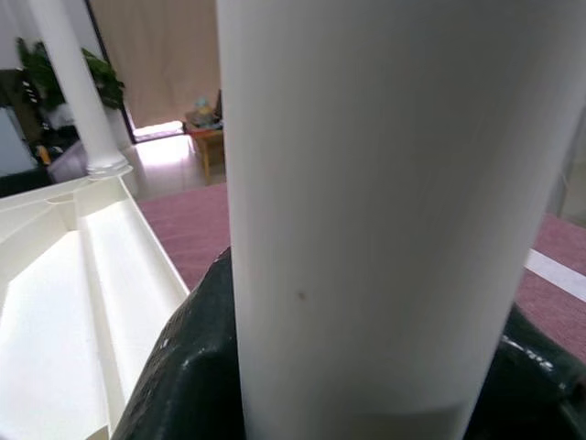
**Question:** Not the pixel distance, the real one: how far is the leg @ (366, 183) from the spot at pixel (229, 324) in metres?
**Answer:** about 0.032 m

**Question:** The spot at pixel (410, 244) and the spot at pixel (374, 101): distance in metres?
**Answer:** about 0.020 m

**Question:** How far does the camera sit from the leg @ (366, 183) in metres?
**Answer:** about 0.050 m

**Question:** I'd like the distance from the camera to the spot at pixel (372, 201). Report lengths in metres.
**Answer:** about 0.051 m

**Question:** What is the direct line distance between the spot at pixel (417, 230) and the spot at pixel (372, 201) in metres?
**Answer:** about 0.008 m

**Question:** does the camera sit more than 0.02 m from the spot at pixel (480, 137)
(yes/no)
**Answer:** yes

